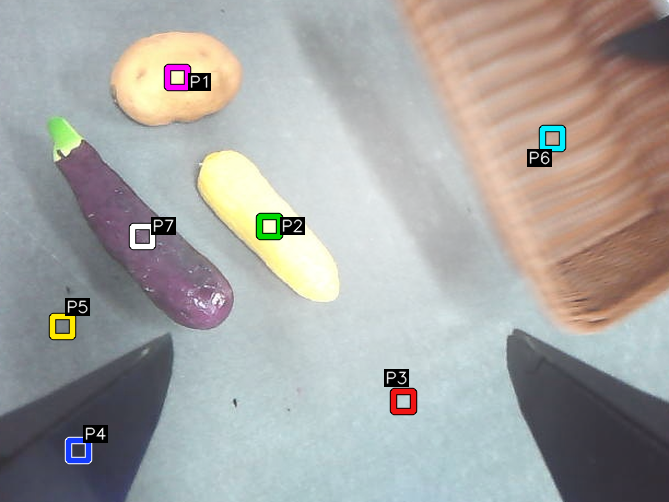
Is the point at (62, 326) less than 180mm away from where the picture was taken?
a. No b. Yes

a

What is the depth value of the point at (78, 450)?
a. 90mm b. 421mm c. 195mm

a

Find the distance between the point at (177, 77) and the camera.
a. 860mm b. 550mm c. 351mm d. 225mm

c

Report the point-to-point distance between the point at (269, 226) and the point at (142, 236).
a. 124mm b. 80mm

b

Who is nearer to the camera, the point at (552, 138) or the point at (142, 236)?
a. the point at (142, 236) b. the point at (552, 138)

a

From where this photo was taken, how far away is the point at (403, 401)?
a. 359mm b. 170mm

a

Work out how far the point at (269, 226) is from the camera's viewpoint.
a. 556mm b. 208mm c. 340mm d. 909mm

c

